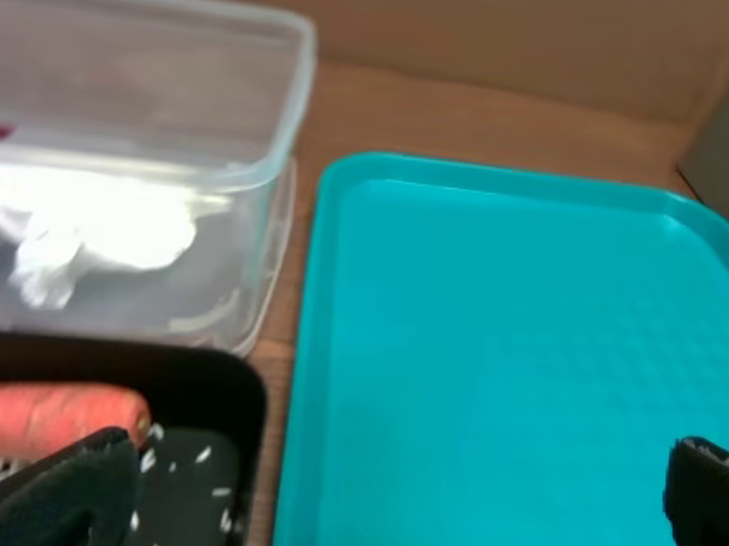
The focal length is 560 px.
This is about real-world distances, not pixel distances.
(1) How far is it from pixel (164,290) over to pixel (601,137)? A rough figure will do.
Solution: That's roughly 17 inches.
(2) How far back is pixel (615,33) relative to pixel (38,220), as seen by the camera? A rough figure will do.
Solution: 11 inches more distance.
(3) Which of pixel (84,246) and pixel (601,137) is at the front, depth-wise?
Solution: Pixel (84,246), it seems.
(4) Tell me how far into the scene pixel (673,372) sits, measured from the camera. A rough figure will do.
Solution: Looks like 11 inches.
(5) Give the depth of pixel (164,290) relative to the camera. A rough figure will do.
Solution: Maybe 11 inches.
